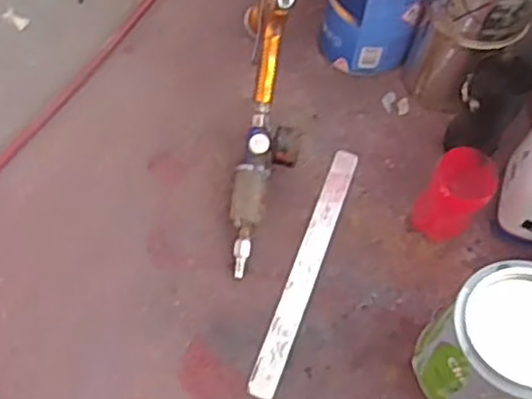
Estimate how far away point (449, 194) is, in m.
0.610
